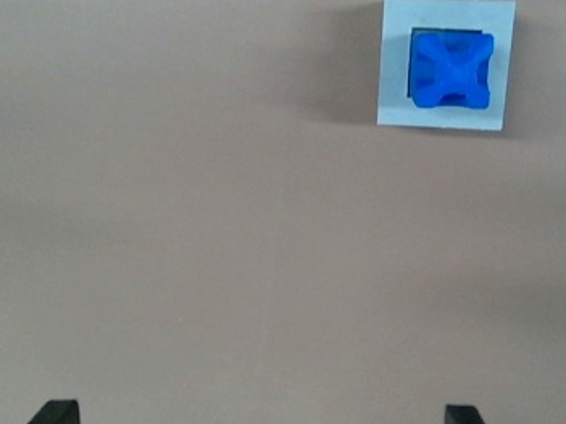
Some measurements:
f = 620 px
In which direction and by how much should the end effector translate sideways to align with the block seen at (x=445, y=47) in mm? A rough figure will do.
right: 92 mm

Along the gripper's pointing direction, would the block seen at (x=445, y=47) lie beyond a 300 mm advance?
nope

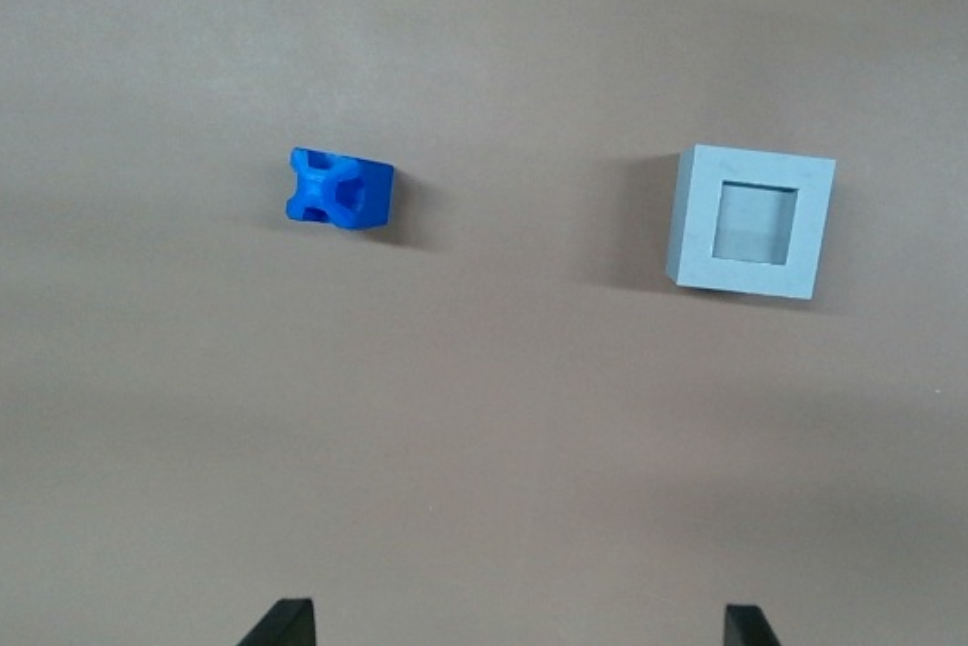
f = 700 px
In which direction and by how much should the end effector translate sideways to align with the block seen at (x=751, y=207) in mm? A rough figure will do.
right: 123 mm

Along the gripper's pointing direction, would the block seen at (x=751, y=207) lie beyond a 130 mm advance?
yep

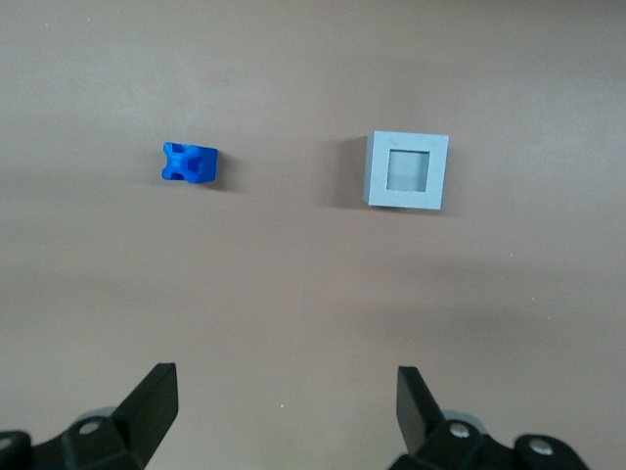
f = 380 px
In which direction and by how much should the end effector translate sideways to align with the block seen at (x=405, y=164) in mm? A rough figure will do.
right: 118 mm

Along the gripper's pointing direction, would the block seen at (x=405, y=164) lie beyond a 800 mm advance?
nope

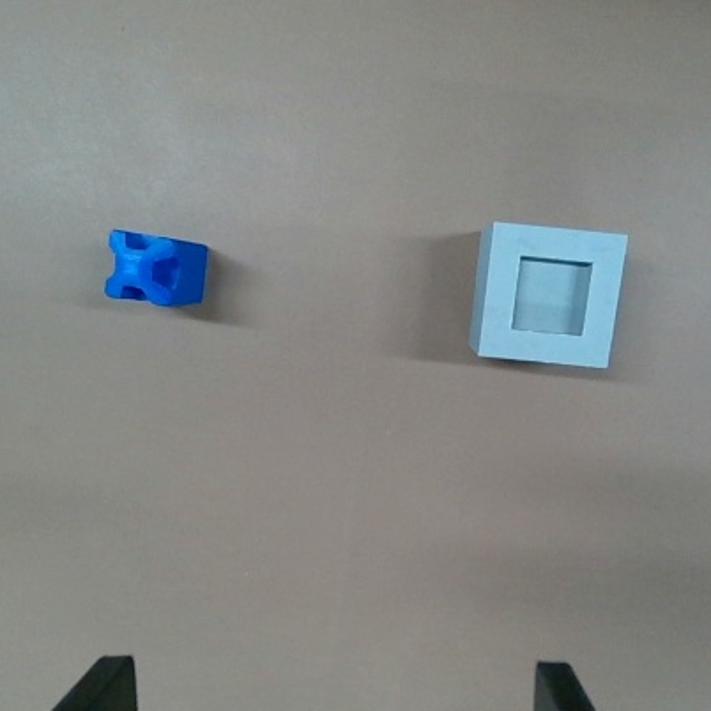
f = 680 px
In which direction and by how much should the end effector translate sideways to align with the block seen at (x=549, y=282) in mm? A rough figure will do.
right: 117 mm

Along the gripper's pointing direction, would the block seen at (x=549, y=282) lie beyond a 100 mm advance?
yep

